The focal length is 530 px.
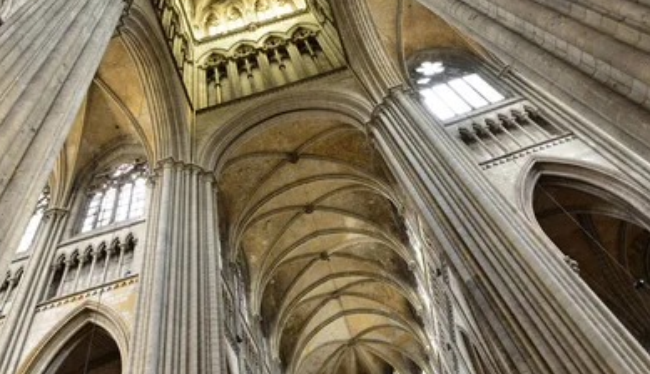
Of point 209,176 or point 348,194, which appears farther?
point 348,194

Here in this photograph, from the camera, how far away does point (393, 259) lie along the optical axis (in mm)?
19985

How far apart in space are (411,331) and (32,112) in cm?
1874

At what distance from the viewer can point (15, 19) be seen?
5671 millimetres

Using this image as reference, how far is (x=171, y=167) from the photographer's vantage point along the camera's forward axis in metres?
12.5

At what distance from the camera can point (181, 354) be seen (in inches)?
320

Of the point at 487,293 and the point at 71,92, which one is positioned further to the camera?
the point at 487,293

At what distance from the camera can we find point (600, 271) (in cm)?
1298

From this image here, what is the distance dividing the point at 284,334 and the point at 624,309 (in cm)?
1235

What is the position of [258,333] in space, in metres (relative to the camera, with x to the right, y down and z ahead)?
(-1.91, 4.11, 15.30)

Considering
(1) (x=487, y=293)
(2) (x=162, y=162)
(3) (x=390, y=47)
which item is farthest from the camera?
(3) (x=390, y=47)

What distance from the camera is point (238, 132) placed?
47.4 ft

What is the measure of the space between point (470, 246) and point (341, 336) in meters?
15.3

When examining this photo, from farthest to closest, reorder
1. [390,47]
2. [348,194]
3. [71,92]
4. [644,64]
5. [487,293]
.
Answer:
[348,194]
[390,47]
[487,293]
[71,92]
[644,64]

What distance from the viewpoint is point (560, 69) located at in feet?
14.0

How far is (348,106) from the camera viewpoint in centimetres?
1419

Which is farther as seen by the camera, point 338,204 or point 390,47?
point 338,204

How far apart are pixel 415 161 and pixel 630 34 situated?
7275 mm

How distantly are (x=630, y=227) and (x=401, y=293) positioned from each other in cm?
875

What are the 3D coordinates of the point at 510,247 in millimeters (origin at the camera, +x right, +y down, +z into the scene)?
(2746, 893, 8161)

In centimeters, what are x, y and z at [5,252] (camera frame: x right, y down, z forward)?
(-243, 50, 398)

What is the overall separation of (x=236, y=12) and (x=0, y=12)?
1339cm

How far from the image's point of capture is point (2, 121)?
4507mm
